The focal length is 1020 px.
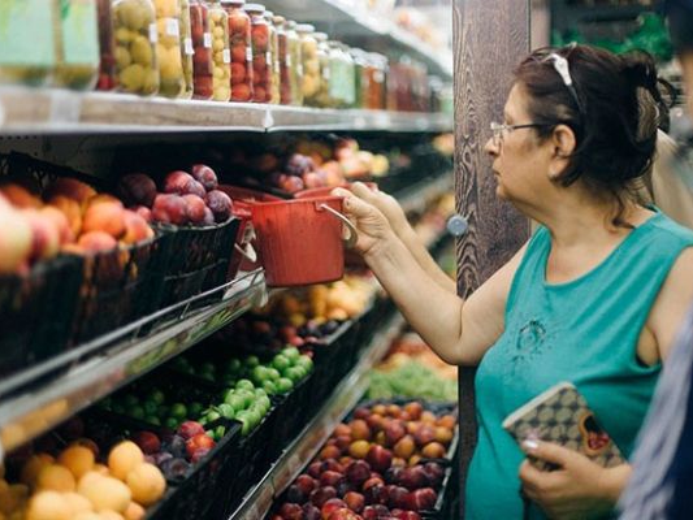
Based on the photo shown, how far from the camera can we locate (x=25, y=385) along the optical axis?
53.3 inches

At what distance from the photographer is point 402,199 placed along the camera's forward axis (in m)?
5.21

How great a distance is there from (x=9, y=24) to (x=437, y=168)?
6.05 m

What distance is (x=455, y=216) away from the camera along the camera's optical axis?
2825 millimetres

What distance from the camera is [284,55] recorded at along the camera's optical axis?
3.06 meters

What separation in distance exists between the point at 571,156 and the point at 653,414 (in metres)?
0.94

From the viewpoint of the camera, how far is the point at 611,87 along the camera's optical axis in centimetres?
217

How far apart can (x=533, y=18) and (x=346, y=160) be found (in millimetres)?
875

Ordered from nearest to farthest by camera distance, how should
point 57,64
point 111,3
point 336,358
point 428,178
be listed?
1. point 57,64
2. point 111,3
3. point 336,358
4. point 428,178

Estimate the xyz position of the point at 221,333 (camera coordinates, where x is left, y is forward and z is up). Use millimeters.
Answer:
(378, 3083, -222)

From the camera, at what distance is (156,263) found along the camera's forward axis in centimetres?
178

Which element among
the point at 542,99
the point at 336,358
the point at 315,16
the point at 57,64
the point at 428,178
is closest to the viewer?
the point at 57,64

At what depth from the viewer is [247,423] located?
2.40 meters

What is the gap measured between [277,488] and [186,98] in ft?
3.68

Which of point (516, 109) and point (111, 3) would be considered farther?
point (516, 109)

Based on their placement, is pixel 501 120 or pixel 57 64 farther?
pixel 501 120

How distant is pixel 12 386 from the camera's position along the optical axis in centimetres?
129

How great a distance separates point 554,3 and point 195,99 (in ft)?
7.55

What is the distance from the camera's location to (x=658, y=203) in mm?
2628

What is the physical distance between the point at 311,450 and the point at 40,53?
2018mm

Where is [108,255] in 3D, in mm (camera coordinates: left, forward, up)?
(363, 1553, 7)

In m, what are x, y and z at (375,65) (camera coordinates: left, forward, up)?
(-0.13, 4.69, 0.89)

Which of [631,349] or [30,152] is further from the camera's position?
[30,152]
